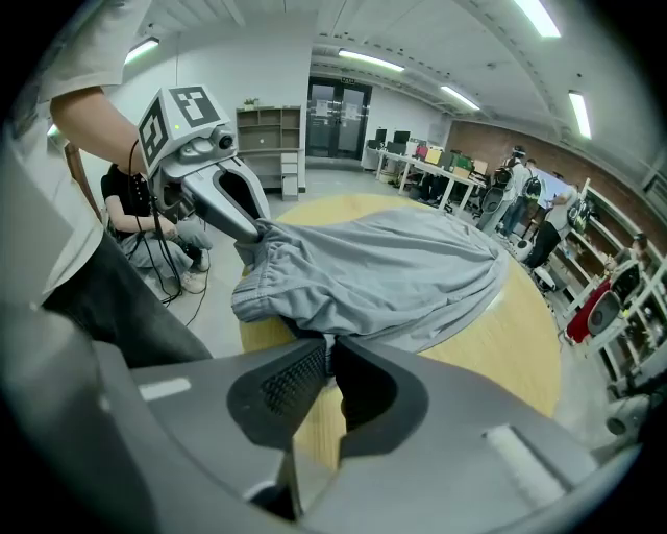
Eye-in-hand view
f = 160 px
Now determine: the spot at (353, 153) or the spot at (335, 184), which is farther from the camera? spot at (353, 153)
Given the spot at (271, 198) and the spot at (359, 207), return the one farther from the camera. spot at (271, 198)
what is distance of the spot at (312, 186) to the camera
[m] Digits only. 2.88
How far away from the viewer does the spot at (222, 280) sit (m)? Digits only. 1.04
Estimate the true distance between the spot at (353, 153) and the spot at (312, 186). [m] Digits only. 2.84
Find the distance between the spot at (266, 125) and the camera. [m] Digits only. 1.73
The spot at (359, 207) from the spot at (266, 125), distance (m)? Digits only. 2.43
